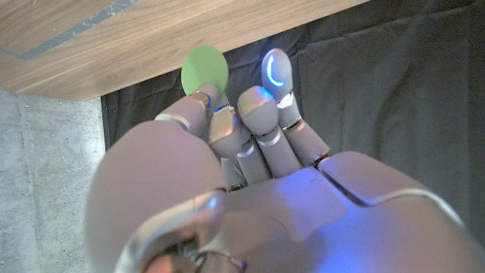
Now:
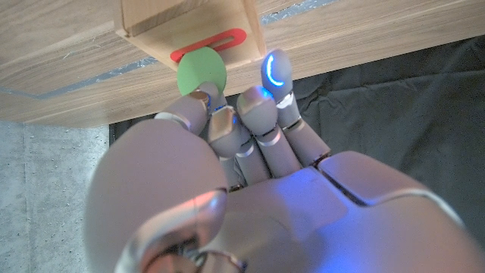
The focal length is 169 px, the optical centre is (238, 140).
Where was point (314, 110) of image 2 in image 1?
[294, 64]
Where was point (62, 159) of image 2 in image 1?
[58, 129]
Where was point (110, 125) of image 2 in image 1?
[101, 97]
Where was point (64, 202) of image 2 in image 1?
[64, 169]
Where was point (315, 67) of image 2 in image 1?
[290, 16]
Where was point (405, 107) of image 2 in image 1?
[382, 53]
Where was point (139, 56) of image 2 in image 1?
[107, 1]
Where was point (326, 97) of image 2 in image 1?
[305, 50]
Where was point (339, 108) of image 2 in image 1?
[317, 59]
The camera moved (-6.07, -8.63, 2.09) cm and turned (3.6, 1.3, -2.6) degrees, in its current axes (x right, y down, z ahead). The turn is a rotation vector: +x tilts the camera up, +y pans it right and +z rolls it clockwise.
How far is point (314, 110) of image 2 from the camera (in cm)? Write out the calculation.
In image 1: (294, 64)
Lens distortion: small, but non-square pixels can throw off triangulation
Depth ≈ 49.1 cm
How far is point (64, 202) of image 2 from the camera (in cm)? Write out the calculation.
In image 1: (64, 169)
Lens distortion: small, but non-square pixels can throw off triangulation
Depth ≈ 56.7 cm
